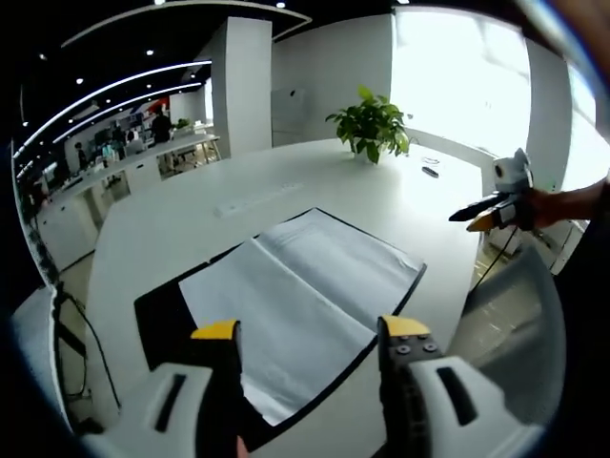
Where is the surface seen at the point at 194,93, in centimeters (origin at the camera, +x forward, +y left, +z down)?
(488.5, 386.3, -460.7)

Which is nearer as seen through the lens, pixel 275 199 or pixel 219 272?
pixel 219 272

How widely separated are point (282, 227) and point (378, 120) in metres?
0.665

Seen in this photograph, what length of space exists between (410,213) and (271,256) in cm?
40.3

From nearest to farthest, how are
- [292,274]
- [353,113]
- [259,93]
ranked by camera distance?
[292,274] < [353,113] < [259,93]

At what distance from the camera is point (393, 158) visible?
1.028 m

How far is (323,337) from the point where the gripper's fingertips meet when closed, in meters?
0.150

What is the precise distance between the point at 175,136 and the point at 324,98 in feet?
9.803

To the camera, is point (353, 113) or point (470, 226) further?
point (353, 113)

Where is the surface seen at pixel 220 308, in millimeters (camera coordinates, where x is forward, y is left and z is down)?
(274, 136, 124)

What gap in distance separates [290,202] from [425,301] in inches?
16.65

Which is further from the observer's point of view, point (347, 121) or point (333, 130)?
point (333, 130)

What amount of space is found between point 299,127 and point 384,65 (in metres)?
1.757

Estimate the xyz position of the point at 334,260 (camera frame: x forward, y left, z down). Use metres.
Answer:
(0.356, -0.047, 0.056)

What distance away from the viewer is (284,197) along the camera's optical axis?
589 mm

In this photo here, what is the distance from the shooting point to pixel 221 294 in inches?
11.67

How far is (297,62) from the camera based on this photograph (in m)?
2.529

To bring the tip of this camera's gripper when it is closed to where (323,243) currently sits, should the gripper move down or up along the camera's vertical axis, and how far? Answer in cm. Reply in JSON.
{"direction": "up", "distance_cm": 3.0}

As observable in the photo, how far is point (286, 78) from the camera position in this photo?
282.3cm

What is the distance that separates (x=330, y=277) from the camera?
1.057ft

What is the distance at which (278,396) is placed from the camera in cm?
17.2

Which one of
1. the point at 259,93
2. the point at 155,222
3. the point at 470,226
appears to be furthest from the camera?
the point at 259,93

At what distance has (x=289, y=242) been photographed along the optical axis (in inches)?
15.43

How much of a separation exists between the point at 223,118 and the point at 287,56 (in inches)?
68.80

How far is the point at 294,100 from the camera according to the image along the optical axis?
2838 mm

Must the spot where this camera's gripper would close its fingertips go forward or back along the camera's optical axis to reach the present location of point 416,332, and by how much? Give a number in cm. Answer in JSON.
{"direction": "back", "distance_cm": 3.6}

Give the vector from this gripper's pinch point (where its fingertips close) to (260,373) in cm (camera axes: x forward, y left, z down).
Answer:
(8.0, 6.2, 12.0)
